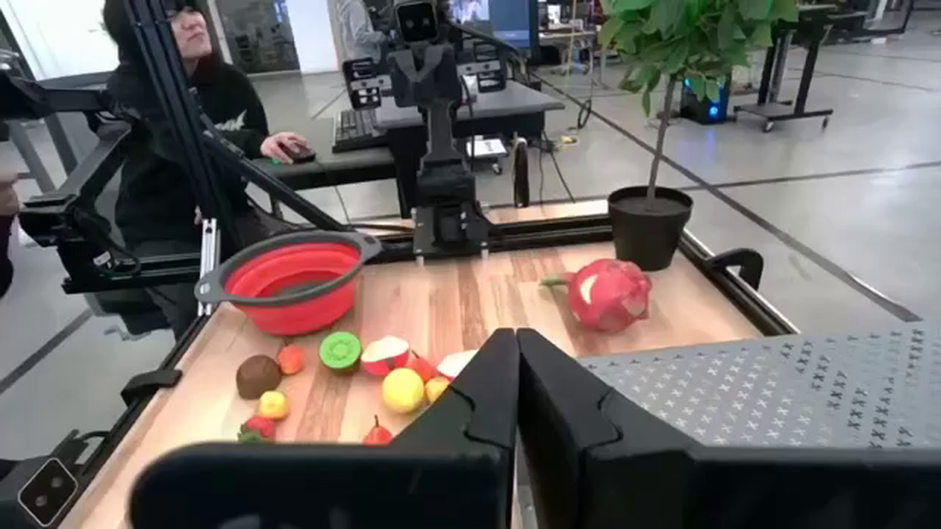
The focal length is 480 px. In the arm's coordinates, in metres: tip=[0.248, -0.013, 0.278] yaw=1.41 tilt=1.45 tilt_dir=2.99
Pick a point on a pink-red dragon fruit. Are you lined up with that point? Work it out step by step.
Pink-red dragon fruit: pixel (609, 294)
Going straight down, the gripper lands: below the image
Error right in the image ≈ 0.128 m
Error up in the image ≈ 0.371 m
Image right, in the arm's axes = (cos(yaw), sin(yaw)) = (cos(1.41), sin(1.41)) = (0.160, 0.987)
Image up, in the arm's axes = (-sin(yaw), cos(yaw)) = (-0.987, 0.160)
Move = error right * image right + error up * image up = 0.128 * (0.160, 0.987) + 0.371 * (-0.987, 0.160) = (-0.346, 0.186) m
New position = tip + move = (0.248, -0.013) + (-0.346, 0.186) = (-0.098, 0.173) m
Length of the move = sqrt((-0.346)^2 + 0.186^2) = 0.393 m
Lined up (within 0.02 m)? 0.393 >= 0.02, so no
